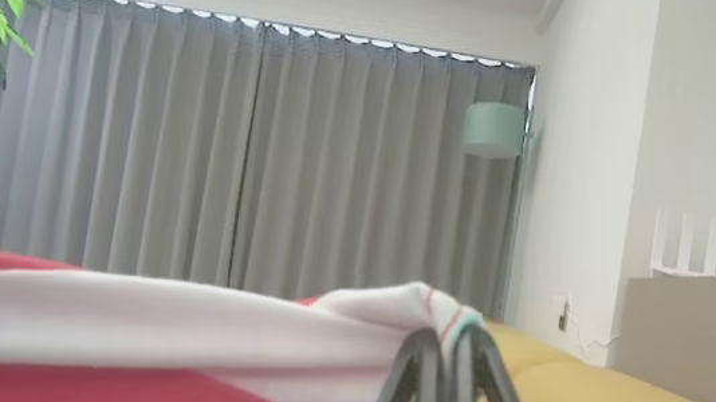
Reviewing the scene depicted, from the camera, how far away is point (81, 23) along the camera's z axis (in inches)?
155.37

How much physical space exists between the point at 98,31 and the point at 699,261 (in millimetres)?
3427

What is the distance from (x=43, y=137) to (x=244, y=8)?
4.228ft

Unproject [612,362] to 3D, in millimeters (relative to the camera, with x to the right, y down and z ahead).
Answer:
(652, 412, 1604)

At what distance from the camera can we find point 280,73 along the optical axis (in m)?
3.858

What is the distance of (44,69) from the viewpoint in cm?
391.5

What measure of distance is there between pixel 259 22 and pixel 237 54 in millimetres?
210

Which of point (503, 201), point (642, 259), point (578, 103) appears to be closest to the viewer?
point (642, 259)

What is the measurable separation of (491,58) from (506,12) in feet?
0.881

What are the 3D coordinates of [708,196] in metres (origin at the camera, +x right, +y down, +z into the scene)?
(0.903, -0.018, 1.630)

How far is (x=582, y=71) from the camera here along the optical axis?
8.291 feet

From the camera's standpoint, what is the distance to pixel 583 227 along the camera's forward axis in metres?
2.087

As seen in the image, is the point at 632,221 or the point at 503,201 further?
the point at 503,201

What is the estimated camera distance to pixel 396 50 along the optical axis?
12.639 ft

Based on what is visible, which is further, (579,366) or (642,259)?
(642,259)

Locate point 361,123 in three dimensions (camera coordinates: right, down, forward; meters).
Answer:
(0.028, -0.418, 3.795)

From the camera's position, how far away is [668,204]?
5.362ft

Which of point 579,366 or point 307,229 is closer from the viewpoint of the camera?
point 579,366

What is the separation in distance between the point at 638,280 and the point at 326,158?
7.976 feet

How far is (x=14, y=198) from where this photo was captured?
12.529ft

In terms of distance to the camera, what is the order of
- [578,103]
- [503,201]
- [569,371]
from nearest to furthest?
[569,371]
[578,103]
[503,201]

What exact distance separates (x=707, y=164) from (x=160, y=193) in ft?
9.520

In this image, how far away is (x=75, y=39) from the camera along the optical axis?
3.933m
